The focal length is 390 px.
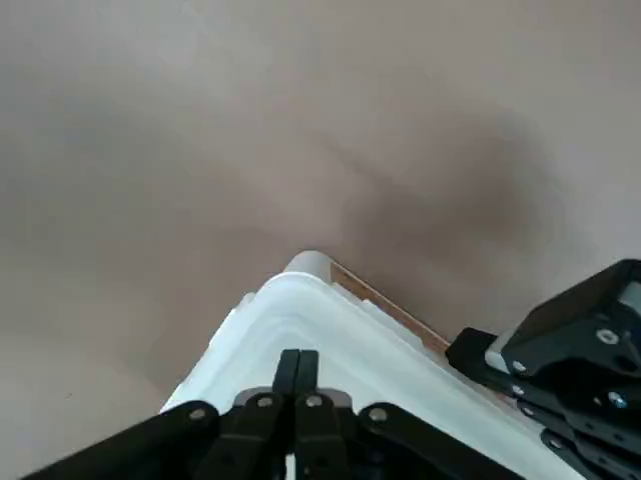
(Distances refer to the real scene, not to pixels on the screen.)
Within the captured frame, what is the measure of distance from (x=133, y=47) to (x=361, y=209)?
194mm

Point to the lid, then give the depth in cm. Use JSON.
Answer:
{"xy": [341, 339], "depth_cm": 16.3}

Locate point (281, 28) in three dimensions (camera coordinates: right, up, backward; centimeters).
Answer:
(-2.7, 14.7, -26.0)

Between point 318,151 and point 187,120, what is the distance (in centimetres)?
9.6

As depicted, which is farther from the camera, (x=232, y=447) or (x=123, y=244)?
(x=123, y=244)

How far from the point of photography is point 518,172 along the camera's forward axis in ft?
0.884

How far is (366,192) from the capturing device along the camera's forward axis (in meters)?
0.277

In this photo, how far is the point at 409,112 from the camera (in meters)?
0.266

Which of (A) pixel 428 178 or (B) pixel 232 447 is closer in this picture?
(B) pixel 232 447

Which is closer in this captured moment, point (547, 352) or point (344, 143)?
point (547, 352)

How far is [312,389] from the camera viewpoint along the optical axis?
119 millimetres

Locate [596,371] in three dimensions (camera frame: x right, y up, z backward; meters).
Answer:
(0.102, -0.047, -0.143)

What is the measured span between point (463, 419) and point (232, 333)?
0.108 meters

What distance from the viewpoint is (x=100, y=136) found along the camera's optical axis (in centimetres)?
27.9

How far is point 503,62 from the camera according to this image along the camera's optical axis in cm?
25.7

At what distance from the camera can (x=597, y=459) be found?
15.3 centimetres

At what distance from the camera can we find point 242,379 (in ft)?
0.525

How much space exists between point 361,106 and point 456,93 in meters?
0.065
